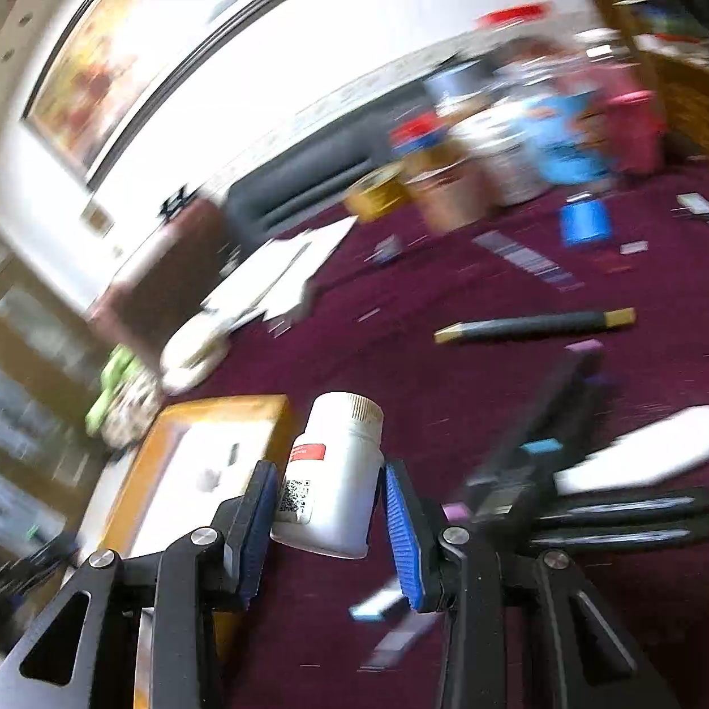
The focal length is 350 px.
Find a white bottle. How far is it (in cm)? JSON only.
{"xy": [327, 496], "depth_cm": 10.5}
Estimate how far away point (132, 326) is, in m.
1.272
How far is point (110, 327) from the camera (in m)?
1.243
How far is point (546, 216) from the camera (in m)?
0.286
